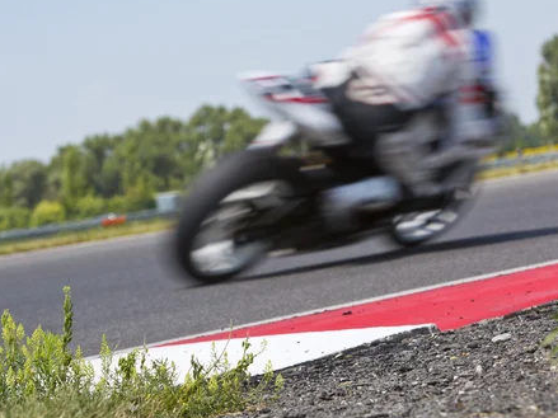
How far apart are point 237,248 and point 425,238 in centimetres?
170

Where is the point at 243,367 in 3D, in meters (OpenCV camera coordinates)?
(-0.11, 0.50, 3.06)

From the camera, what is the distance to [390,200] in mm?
6515

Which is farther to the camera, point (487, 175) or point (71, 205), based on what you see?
point (71, 205)

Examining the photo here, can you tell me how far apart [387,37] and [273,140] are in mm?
1001

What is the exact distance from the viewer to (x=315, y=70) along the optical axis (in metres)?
6.41

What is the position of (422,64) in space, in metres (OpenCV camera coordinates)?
(0.91, -0.92, 6.19)

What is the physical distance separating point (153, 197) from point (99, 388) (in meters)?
52.8

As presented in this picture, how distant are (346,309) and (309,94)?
6.23 feet

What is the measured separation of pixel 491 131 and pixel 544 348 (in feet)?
12.3

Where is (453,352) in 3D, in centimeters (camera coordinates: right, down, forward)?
(60, 50, 337)

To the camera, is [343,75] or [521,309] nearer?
[521,309]

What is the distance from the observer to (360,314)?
453 centimetres

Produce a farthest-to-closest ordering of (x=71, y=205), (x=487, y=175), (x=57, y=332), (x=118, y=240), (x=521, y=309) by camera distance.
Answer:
1. (x=71, y=205)
2. (x=487, y=175)
3. (x=118, y=240)
4. (x=57, y=332)
5. (x=521, y=309)

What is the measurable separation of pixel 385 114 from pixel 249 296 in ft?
4.80

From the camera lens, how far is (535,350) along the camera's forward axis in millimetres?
3136

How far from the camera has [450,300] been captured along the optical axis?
4.55 metres

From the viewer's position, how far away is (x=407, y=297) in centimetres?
495

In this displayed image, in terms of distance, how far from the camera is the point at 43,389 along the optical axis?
9.53 ft

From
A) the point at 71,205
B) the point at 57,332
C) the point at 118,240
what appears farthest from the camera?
the point at 71,205

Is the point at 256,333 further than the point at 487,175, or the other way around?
the point at 487,175

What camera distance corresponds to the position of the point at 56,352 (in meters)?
2.95

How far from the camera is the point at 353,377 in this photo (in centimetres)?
329
